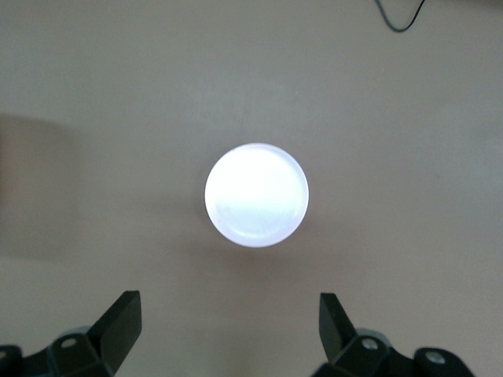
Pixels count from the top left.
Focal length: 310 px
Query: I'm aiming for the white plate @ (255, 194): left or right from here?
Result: Pretty sure it's right.
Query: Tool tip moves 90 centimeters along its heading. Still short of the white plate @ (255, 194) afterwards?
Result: No
